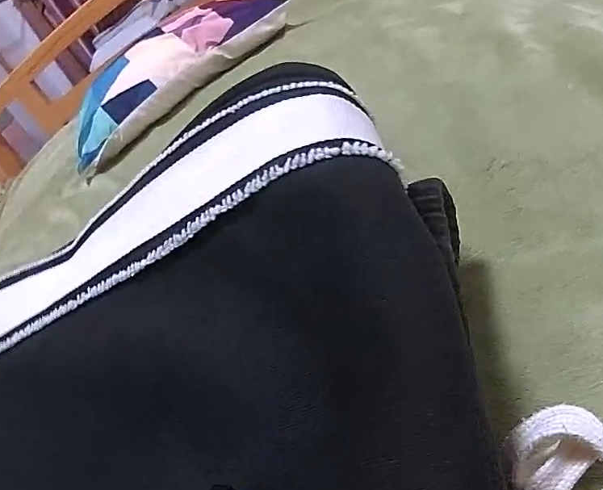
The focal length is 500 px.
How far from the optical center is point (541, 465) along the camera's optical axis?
0.102 meters

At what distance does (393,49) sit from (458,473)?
0.415 meters

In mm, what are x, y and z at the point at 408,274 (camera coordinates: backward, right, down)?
(-115, 25, 7)

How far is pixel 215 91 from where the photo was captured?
2.027 feet

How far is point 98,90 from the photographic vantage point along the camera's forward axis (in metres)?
0.680

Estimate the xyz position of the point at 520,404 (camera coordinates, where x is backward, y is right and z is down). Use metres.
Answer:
(-0.133, 0.065, 0.046)

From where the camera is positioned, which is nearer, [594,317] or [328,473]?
[328,473]

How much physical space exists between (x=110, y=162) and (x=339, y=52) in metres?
0.343

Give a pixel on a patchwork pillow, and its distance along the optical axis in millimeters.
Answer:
(169,66), 641 millimeters

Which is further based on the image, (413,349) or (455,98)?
(455,98)

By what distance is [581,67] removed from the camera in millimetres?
265

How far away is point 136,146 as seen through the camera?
631 millimetres

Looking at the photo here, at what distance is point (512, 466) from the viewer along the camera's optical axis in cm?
10.3

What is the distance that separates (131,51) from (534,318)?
72.6cm

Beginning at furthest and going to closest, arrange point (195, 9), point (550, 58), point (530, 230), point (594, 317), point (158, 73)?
point (195, 9) > point (158, 73) > point (550, 58) > point (530, 230) > point (594, 317)

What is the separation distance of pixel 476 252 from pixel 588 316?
0.057 m

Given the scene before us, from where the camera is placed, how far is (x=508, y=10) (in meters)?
0.393

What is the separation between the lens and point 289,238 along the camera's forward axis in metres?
0.138
